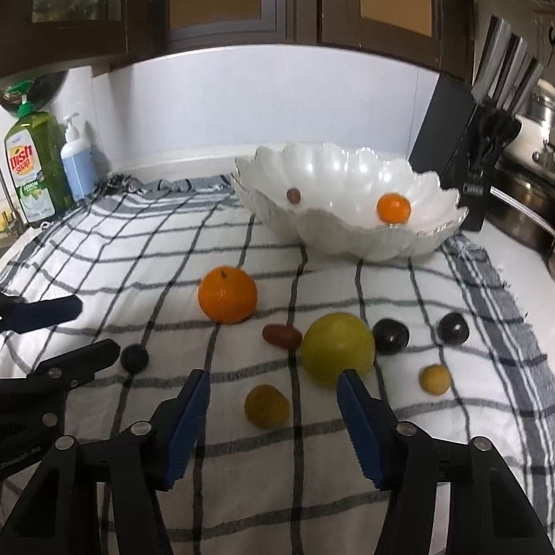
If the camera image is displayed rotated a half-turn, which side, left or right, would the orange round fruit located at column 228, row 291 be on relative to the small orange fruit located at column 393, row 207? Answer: Right
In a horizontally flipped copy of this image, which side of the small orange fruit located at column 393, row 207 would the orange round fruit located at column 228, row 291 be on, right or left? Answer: Right
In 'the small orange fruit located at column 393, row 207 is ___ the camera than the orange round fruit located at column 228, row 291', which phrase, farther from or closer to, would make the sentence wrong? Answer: Closer to
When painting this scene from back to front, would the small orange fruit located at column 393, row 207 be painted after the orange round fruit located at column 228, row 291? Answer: No
